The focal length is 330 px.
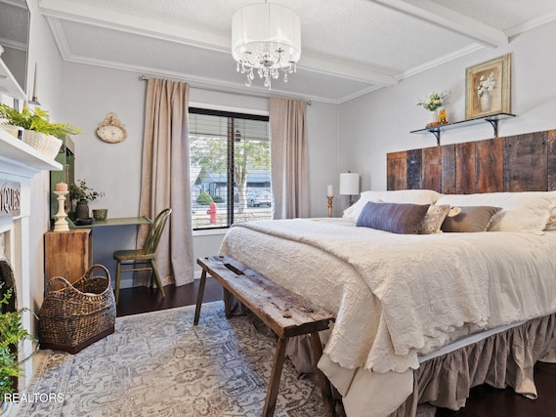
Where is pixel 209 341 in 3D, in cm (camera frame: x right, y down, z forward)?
(-48, 94, 237)

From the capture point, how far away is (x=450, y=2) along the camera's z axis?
2423 mm

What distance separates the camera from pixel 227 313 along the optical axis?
2.79m

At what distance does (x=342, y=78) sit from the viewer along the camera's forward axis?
13.0 feet

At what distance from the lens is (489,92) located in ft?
9.82

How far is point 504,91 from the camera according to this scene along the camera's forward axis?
2.87 meters

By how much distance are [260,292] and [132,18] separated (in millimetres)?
2398

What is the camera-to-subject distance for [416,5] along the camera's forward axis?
90.0 inches

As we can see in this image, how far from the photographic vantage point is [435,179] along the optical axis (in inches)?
134

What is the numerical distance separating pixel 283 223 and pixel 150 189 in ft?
6.13

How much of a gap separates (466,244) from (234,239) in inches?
69.8

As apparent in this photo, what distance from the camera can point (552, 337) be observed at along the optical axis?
2041 mm

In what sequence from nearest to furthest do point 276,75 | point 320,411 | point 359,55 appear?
point 320,411
point 276,75
point 359,55

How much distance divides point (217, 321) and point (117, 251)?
1.62 metres

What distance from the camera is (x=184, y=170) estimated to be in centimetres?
397

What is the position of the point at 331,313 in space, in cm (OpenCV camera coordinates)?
(25, 49, 152)

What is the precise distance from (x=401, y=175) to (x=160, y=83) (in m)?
2.97

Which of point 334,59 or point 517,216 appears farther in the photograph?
point 334,59

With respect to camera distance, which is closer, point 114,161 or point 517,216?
point 517,216

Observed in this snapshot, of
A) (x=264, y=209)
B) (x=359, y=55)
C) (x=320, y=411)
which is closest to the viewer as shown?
(x=320, y=411)

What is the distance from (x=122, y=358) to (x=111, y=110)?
8.85 feet

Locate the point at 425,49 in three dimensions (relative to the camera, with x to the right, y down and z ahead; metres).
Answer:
(1.45, -1.56, 3.20)

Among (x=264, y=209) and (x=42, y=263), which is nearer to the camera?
(x=42, y=263)
